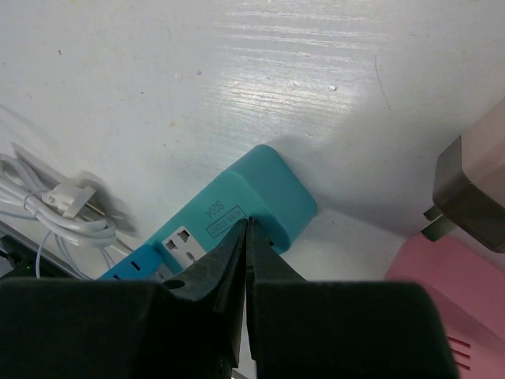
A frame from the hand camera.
[request] If the blue adapter at <258, 187> and the plug at <469, 191> were accidentally swapped, on which side of the blue adapter at <258, 187> would the plug at <469, 191> then be, right or left?
A) left B) right
[reply] A
[request] Suppose two grippers wait at opposite side edges of the image. Which one, left or right, has the longer reach to the plug at <469, 191>?
A) right B) left
[reply] B
[request] Suppose a radar at the camera lens pinged once. Would the echo off the blue adapter at <258, 187> arrive after the echo off the plug at <469, 191>?
A) yes B) no
[reply] A
[request] To touch the plug at <469, 191>, would the camera have to travel farther than the blue adapter at <258, 187> is from it?
A) yes B) no
[reply] B
